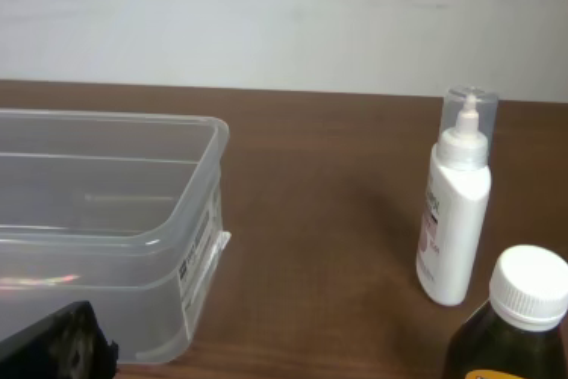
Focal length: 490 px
* **the container near (34, 209) axial distance ahead of gripper:** 9.6 inches
* **the bottle near (506, 367) axial distance ahead of gripper:** 2.9 inches
* **alignment offset from the gripper axis to the bottle near (506, 367):** 2.7 inches to the right; 3.6 inches down
* **the container near (34, 209) lateral offset from jaws:** 9.1 inches to the left
